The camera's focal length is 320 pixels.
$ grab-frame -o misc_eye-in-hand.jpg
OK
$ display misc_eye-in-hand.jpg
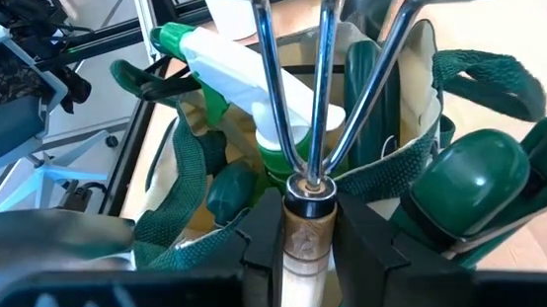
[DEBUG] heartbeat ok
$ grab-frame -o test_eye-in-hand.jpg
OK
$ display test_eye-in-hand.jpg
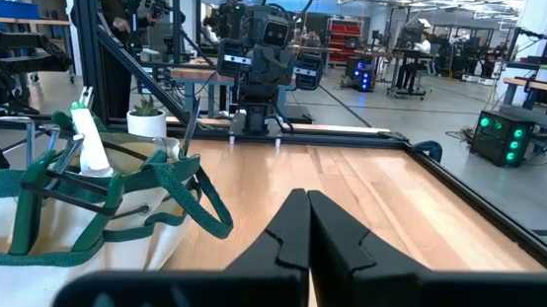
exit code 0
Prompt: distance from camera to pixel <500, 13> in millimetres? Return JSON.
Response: {"result_mm": 4360}

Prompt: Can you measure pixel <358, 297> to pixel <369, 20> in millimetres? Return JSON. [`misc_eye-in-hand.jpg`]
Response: {"result_mm": 172}

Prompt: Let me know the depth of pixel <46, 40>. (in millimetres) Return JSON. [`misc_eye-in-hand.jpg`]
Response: {"result_mm": 586}

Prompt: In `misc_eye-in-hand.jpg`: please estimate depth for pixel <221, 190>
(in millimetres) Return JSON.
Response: {"result_mm": 162}

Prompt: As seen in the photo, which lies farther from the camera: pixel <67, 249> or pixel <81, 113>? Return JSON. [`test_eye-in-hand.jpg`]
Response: {"result": "pixel <81, 113>"}

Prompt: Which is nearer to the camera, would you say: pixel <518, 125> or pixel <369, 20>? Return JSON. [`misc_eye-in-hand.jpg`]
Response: {"result": "pixel <369, 20>"}

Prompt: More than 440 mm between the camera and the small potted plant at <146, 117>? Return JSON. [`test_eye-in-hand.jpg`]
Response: {"result": true}

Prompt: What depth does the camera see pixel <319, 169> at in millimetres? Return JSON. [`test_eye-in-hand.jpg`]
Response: {"result_mm": 630}

